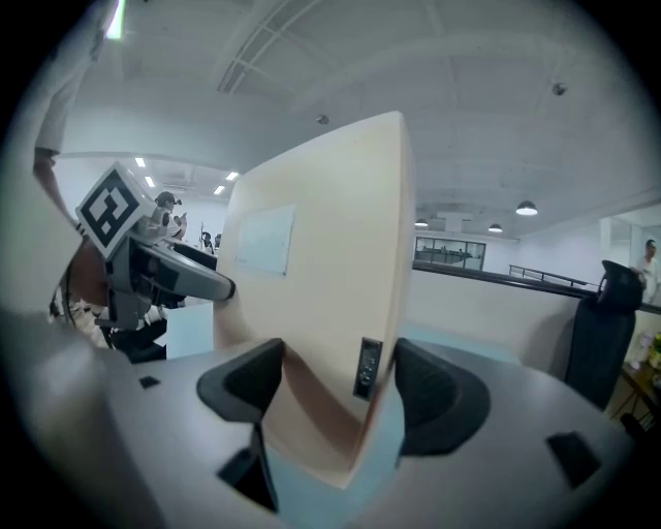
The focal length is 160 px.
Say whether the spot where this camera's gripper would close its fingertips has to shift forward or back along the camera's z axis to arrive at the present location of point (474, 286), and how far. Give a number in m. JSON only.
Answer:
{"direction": "forward", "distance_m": 0.393}

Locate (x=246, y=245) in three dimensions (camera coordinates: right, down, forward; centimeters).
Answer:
(-8.9, -1.6, 13.9)

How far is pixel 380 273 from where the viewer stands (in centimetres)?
7.2

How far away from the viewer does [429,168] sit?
3599 mm

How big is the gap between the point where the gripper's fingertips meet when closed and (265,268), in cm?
7.2

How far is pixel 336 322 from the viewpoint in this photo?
0.08m

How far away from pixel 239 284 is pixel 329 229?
113 mm

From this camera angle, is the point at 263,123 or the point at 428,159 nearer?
the point at 263,123

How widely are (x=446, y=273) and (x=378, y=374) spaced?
67.4 centimetres

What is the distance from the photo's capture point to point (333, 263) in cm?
8.4

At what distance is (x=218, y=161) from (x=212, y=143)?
0.32m

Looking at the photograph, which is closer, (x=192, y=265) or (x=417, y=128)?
(x=192, y=265)

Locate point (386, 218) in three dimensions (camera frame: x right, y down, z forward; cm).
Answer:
(2.5, -2.1, 7.4)

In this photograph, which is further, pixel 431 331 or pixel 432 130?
pixel 432 130

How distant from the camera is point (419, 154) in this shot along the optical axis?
10.263ft

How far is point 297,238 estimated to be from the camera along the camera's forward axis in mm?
97

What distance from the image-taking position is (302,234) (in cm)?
9.6

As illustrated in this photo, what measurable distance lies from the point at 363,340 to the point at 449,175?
5387 mm

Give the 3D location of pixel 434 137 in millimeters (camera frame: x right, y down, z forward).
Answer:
(2063, -2636, 2467)

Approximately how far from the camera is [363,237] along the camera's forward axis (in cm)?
7.8

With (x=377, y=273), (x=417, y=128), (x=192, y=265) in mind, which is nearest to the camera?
(x=377, y=273)

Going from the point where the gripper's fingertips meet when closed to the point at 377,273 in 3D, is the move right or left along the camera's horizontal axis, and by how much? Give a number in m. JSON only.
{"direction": "right", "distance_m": 0.026}

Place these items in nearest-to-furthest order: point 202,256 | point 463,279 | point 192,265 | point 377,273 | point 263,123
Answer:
point 377,273 < point 192,265 < point 202,256 < point 463,279 < point 263,123

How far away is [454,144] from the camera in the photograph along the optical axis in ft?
7.97

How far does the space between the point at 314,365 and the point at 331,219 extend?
86mm

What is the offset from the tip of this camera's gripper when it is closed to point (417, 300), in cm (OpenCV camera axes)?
(37.0, 12.3, 54.0)

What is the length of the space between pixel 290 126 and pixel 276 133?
345mm
